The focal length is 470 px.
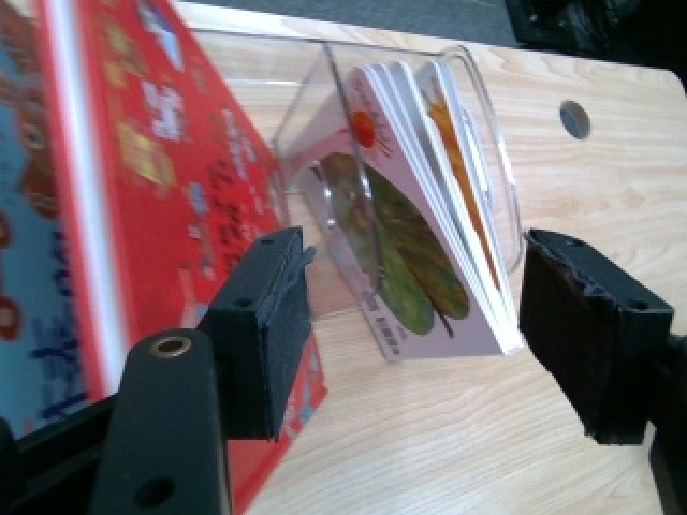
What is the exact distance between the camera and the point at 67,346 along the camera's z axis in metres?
0.162

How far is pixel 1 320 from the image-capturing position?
13.3 cm

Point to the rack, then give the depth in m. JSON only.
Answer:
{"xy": [473, 97], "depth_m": 0.270}

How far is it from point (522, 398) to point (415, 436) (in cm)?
11.6

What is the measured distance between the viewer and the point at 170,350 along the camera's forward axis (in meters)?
0.072

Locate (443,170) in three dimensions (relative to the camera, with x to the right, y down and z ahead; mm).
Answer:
(56, -49, 259)

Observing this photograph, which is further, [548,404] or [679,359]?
[548,404]

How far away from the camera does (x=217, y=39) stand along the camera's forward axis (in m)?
0.244

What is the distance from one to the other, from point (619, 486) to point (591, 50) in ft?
5.393

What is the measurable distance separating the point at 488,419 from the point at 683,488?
1.158 ft

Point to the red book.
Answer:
[162, 162]

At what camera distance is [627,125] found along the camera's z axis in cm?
56.8

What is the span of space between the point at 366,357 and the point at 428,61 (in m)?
0.215

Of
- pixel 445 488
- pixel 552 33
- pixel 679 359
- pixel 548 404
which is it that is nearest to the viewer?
pixel 679 359

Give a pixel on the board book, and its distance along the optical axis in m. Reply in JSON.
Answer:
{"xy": [419, 226], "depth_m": 0.266}

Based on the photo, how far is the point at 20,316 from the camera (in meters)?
0.141

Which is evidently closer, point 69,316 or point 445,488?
point 69,316

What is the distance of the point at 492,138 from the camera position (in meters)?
0.263

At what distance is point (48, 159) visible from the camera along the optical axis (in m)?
0.172

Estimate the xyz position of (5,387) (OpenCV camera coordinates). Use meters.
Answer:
(-0.090, 0.035, 0.129)
